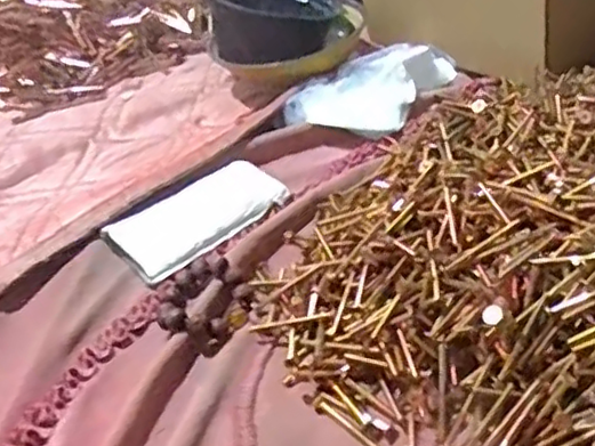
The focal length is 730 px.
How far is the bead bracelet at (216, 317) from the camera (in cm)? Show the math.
Edge pixels: (227, 258), (171, 333)
Real size ≈ 7.8 cm
Size in the image = √((227 − 171)² + (333 − 258)²) = 94 px
Depth = focal length × real size ÷ size in the image = 730 × 7.8 ÷ 94 = 60.6 cm
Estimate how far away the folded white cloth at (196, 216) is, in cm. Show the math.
Edge pixels: (122, 257), (278, 180)
Real size ≈ 16.9 cm
Size in the image = √((278 − 122)² + (257 − 180)²) = 174 px
Depth = focal length × real size ÷ size in the image = 730 × 16.9 ÷ 174 = 70.9 cm
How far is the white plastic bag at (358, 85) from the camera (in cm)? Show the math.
Edge pixels: (285, 125), (453, 60)
Real size ≈ 21.1 cm
Size in the image = √((453 − 285)² + (125 − 60)²) = 180 px
Depth = focal length × real size ÷ size in the image = 730 × 21.1 ÷ 180 = 85.6 cm
